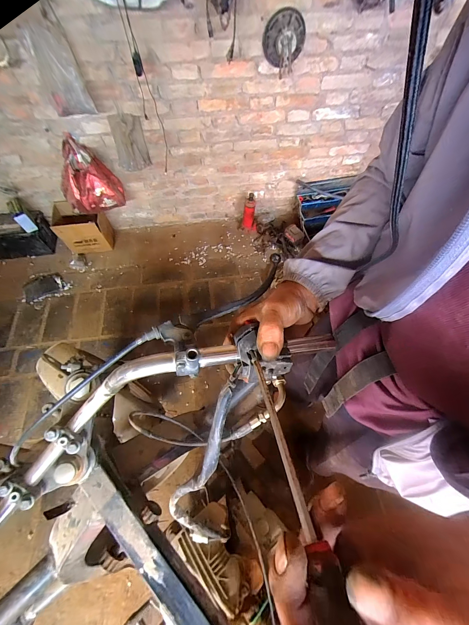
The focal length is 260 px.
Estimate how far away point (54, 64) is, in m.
0.939
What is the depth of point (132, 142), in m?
1.241
